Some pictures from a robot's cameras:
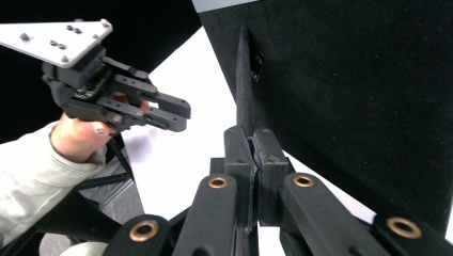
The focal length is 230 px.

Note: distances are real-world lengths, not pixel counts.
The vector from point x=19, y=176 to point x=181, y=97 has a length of 10.0 inches.
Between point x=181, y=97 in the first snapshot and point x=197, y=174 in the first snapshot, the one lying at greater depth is point x=181, y=97 in the first snapshot.
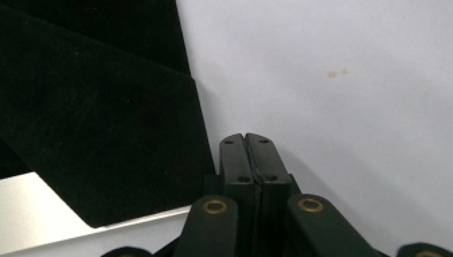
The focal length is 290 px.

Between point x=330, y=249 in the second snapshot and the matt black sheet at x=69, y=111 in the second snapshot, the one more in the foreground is point x=330, y=249 in the second snapshot.
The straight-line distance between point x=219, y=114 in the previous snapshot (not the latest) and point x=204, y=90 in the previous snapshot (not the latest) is 2.6 inches.
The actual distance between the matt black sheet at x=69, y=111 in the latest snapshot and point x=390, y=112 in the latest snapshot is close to 4.9 inches.
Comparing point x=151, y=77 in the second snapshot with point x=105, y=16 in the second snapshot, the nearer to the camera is point x=151, y=77 in the second snapshot.
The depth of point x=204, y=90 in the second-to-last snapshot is 14.1 inches.
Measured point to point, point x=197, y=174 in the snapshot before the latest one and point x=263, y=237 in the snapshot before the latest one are 4.3 inches apart.
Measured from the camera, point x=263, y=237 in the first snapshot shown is 7.9 inches away.
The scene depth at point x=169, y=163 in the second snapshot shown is 3.7 inches.
